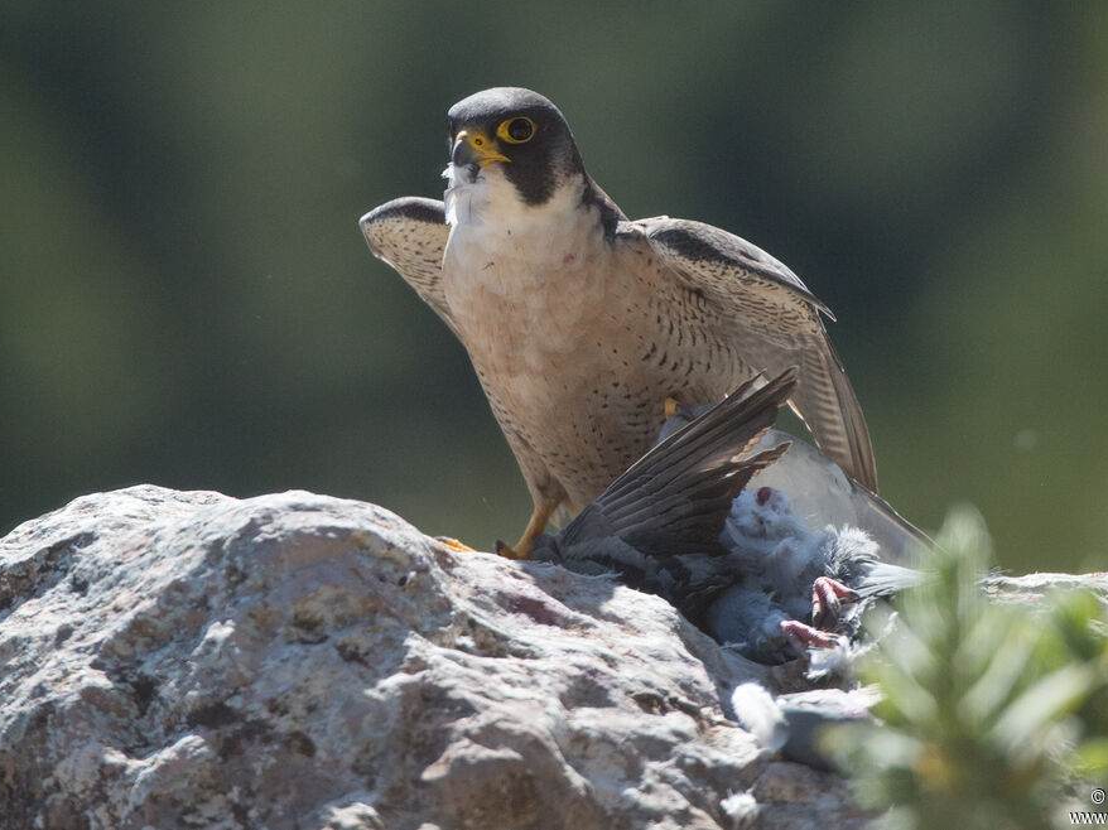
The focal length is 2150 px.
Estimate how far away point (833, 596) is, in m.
0.832
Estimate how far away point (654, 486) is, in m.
0.873
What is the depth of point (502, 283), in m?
1.109
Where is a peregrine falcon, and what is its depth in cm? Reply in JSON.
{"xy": [597, 304], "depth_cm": 111.4}
